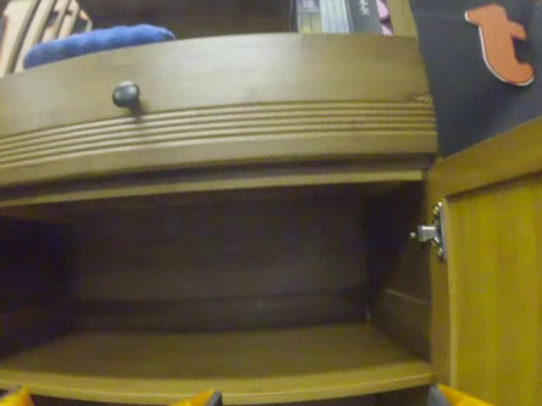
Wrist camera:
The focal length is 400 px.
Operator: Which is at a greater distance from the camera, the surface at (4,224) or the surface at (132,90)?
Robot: The surface at (4,224) is the more distant one.
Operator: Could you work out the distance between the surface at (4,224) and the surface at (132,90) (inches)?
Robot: 12.8 inches or so.
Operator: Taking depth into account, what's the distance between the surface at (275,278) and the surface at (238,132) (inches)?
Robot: It's about 16.5 inches.
